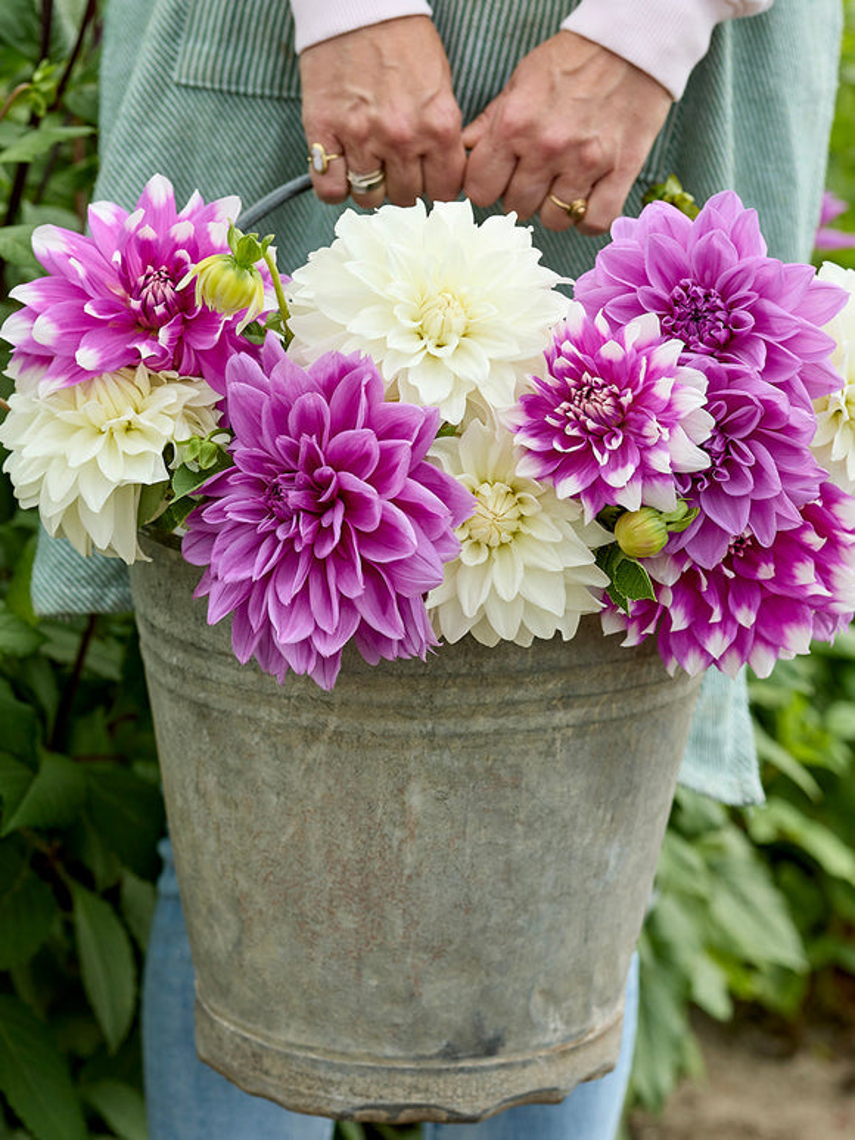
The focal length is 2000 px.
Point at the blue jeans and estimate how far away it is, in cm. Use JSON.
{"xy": [258, 1118], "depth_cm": 127.2}
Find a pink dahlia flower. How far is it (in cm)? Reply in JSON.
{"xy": [325, 518], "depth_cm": 90.9}
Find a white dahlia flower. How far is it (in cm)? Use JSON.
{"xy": [429, 303], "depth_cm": 94.6}
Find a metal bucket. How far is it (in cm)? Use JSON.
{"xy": [410, 862], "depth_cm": 103.1}
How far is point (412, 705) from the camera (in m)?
1.001
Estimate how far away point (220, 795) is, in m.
1.051
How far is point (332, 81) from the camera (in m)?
1.086
